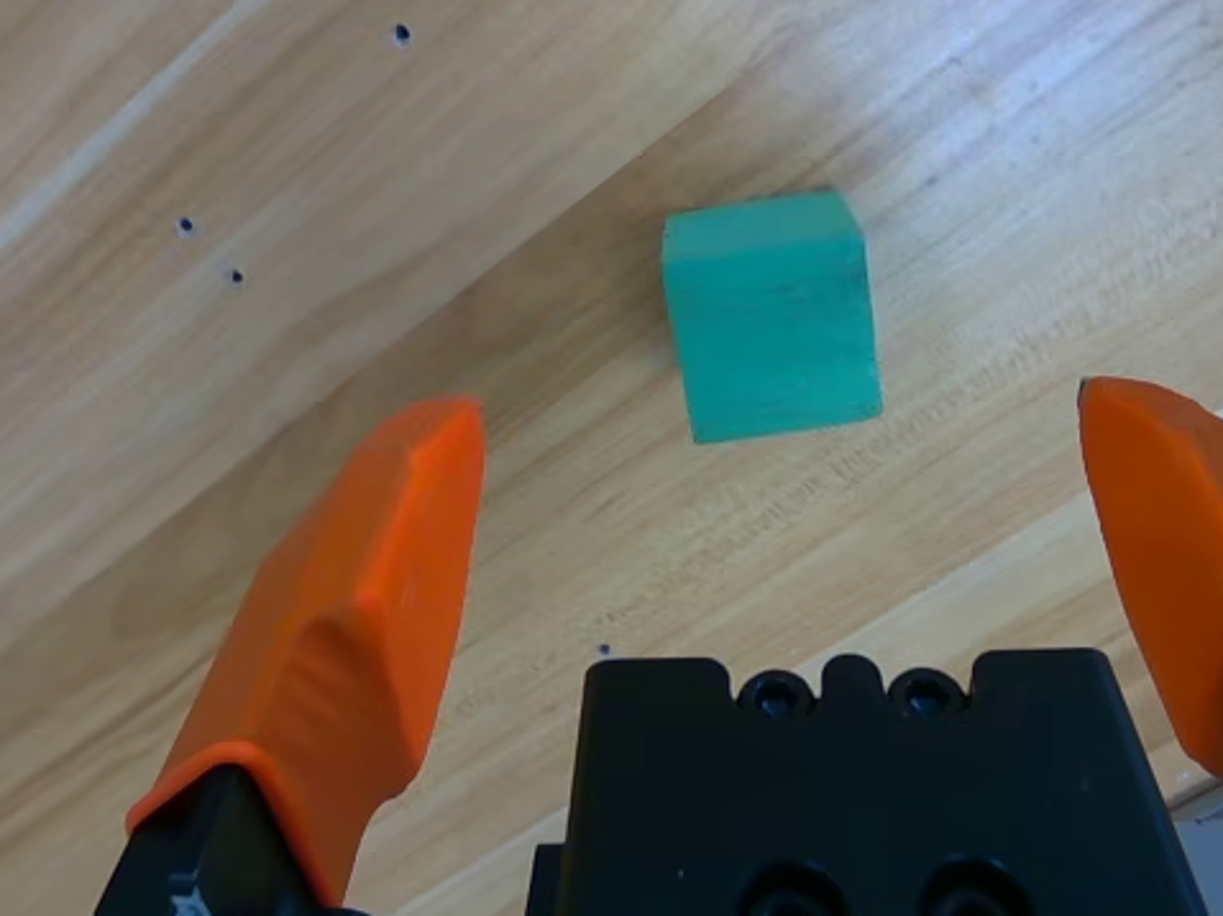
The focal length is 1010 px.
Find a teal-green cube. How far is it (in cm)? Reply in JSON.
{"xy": [766, 285], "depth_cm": 19.9}
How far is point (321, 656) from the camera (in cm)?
9.4
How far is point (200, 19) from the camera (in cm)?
21.6
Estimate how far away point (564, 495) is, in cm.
26.3
